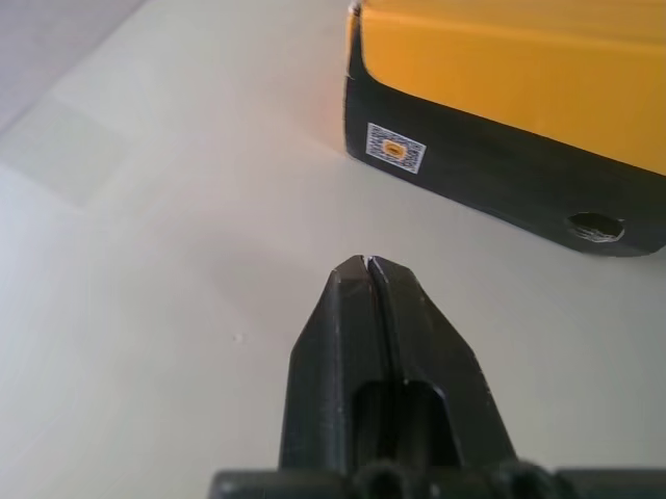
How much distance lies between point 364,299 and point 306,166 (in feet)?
0.296

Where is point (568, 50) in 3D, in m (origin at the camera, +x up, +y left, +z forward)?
(0.048, -0.056, 0.096)

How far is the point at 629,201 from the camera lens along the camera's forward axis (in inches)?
4.73

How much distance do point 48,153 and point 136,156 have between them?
3.5 centimetres

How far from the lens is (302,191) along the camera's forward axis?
0.150 metres

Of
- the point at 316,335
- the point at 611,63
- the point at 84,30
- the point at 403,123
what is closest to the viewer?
the point at 316,335

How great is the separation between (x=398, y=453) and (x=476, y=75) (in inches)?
3.80

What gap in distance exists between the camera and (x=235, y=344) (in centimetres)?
12.7

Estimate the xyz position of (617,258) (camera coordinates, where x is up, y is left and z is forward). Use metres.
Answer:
(-0.002, -0.100, 0.143)

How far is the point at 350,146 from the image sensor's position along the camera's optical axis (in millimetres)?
153

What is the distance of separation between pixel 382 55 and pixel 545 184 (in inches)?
2.54

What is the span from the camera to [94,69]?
0.170 meters

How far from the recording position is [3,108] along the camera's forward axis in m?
0.159

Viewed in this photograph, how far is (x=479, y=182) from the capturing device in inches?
5.51

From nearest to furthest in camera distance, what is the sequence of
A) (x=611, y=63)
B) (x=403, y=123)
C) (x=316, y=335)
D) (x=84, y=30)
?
1. (x=316, y=335)
2. (x=611, y=63)
3. (x=403, y=123)
4. (x=84, y=30)

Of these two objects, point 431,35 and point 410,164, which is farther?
point 410,164

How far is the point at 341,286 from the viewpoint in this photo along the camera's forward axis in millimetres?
79

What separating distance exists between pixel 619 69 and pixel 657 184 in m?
0.037

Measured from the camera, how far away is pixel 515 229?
148 mm

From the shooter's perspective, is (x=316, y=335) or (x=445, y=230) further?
(x=445, y=230)

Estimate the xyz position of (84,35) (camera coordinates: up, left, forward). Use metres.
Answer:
(0.094, 0.108, 0.176)

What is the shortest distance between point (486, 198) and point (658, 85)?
2.30 inches

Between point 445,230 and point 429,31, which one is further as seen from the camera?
point 445,230
